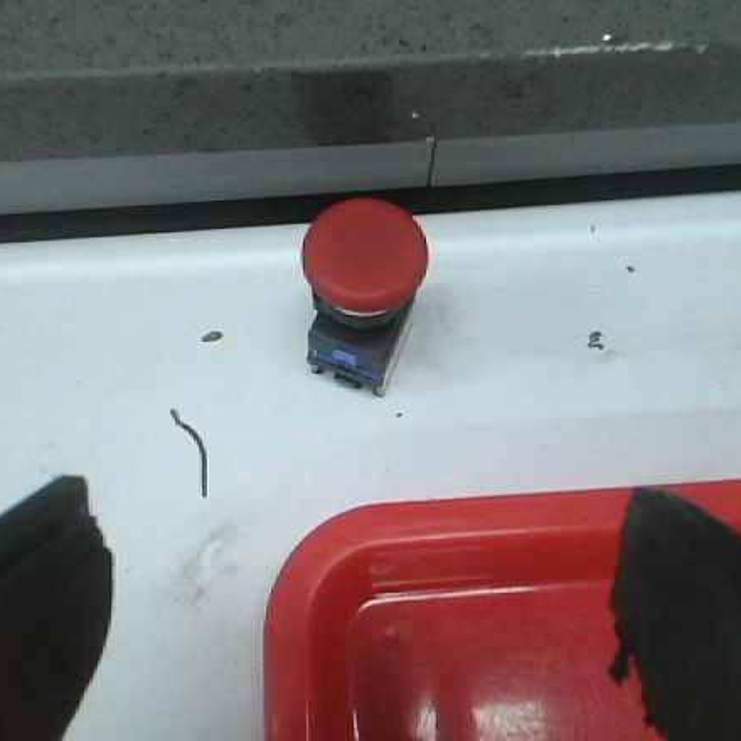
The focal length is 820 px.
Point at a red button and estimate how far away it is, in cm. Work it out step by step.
Location: (366, 248)
Edge pixels: (303, 255), (426, 255)
Size in pixels = 426 − 303 = 123 px
True size ≈ 3.6 cm
Depth = focal length × true size / size in pixels = 820 × 3.6 / 123 = 24.0 cm
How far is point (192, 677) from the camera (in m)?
0.262
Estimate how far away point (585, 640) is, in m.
0.268
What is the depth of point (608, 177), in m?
0.344
